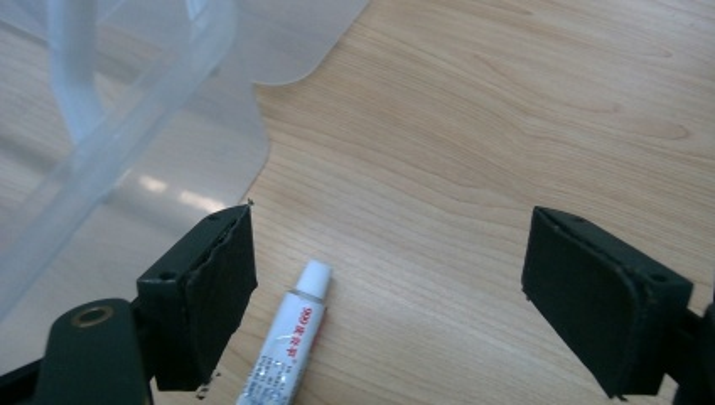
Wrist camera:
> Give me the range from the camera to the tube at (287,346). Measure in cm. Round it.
roughly 16 cm
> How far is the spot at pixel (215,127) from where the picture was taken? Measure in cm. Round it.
roughly 23 cm
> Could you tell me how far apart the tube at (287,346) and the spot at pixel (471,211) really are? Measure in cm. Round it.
roughly 12 cm
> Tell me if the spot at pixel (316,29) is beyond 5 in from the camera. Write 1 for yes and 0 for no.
1
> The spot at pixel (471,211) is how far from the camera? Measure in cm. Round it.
roughly 21 cm
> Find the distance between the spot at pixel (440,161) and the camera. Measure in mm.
roughly 221 mm
